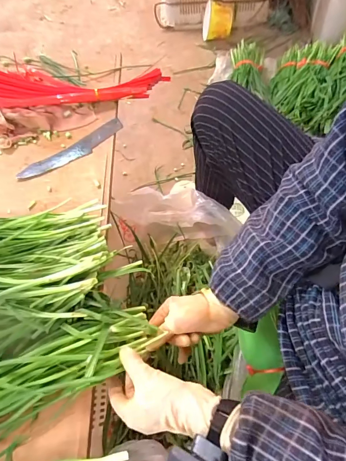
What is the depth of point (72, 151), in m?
0.603
